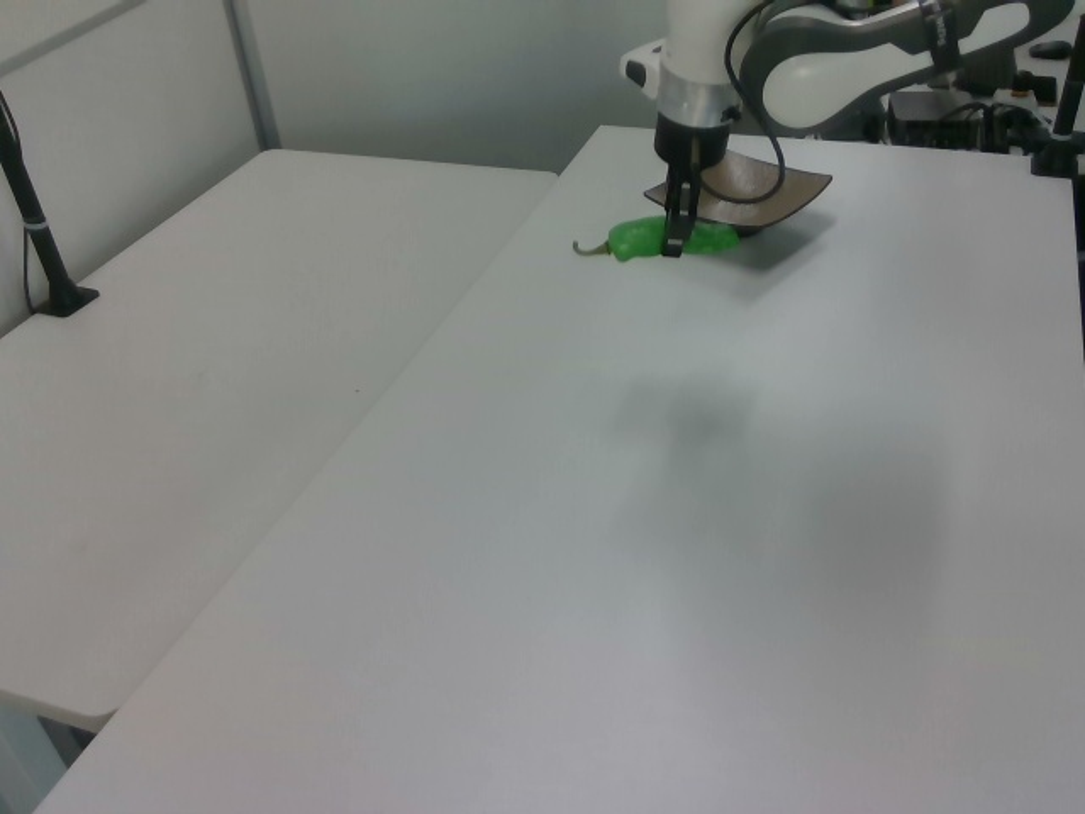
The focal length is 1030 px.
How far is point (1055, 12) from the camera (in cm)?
81.1
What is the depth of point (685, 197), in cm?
107.2
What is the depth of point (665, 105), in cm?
101.7
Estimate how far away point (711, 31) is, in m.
0.94
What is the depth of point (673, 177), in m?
1.09
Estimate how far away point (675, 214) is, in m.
1.07
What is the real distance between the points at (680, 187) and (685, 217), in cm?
3.2
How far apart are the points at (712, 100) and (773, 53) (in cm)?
13.2
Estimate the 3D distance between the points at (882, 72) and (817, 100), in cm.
5.5
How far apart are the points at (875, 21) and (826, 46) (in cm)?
4.3
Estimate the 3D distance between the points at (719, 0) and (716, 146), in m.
0.16
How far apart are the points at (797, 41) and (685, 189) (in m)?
0.24
